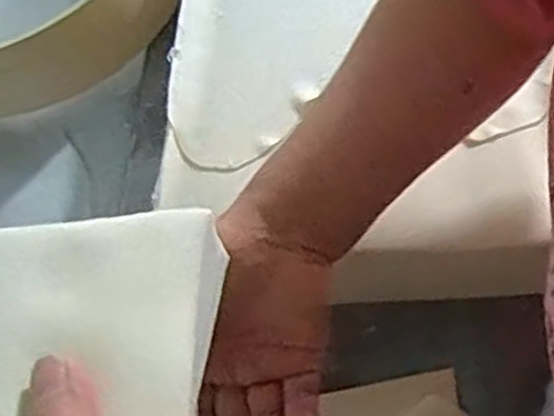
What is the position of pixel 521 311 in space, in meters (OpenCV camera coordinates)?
(0.158, 0.066, 0.489)

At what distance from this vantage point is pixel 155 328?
11.05 inches

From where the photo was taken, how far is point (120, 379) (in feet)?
0.89

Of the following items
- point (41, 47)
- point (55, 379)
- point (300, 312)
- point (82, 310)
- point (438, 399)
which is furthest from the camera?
point (41, 47)

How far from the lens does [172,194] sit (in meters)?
0.47

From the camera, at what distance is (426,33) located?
0.36 metres

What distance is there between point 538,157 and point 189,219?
0.24 meters

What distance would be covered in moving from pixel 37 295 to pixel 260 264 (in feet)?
0.41

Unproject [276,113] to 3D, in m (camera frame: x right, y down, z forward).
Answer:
(0.000, -0.061, 0.491)

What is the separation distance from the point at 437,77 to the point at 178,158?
184 mm

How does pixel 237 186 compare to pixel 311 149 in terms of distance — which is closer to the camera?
pixel 311 149

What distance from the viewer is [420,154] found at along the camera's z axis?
38.3cm

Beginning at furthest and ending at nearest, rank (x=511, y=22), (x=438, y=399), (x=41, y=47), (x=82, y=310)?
(x=41, y=47) > (x=438, y=399) > (x=511, y=22) > (x=82, y=310)

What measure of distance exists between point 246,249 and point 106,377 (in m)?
0.12

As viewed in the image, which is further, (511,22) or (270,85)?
(270,85)

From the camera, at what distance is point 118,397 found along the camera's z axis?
0.27 m

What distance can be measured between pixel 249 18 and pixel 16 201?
0.24 m

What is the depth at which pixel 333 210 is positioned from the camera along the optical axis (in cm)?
38.3

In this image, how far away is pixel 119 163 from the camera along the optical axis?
0.63m

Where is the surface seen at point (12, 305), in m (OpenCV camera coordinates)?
(-0.091, 0.033, 0.285)

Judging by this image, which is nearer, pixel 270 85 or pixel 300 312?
pixel 300 312

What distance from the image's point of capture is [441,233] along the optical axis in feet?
1.46

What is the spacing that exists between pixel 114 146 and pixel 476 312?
314 millimetres
